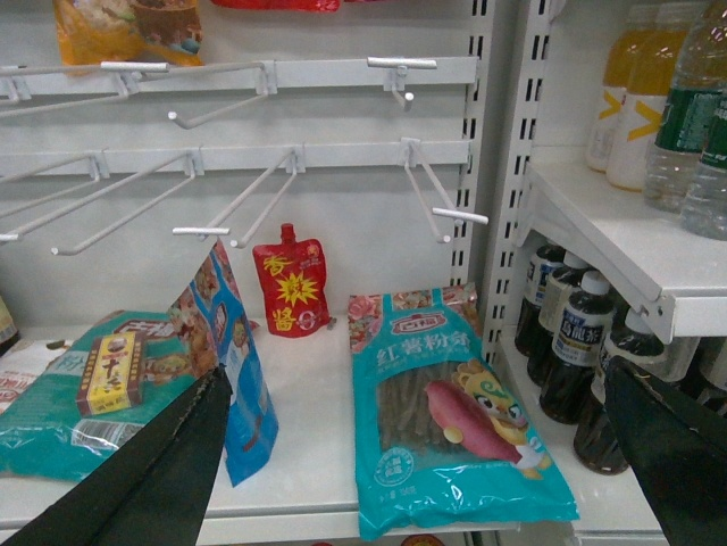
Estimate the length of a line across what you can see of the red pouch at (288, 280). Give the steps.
Physical size ≈ 9.3 cm
Edge pixels: (261, 286), (325, 273)
Size in pixels = √((325 − 261)² + (286 − 273)²) = 65 px
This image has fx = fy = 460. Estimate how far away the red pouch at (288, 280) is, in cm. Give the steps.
Depth = focal length × physical size / size in pixels = 460 × 9.3 / 65 = 65.8 cm
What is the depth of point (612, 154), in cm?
53.3
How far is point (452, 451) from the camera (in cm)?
45.9
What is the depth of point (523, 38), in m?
0.57
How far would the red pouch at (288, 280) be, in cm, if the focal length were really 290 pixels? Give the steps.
Depth = focal length × physical size / size in pixels = 290 × 9.3 / 65 = 41.5 cm
